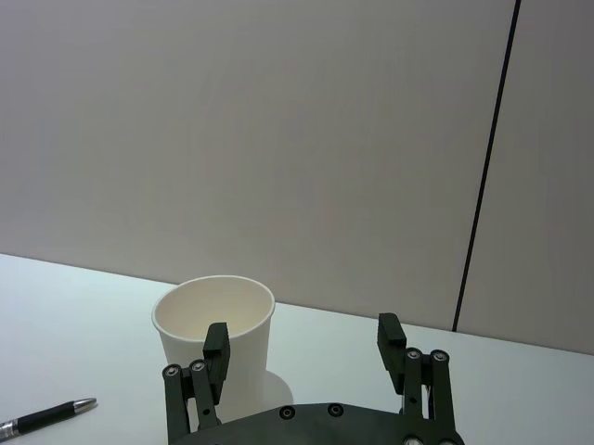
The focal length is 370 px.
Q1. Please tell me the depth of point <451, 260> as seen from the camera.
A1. 39.5 centimeters

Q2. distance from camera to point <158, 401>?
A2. 33.0 centimeters

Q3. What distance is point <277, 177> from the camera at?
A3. 42.1 centimeters

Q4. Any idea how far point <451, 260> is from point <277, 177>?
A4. 21.4 centimeters

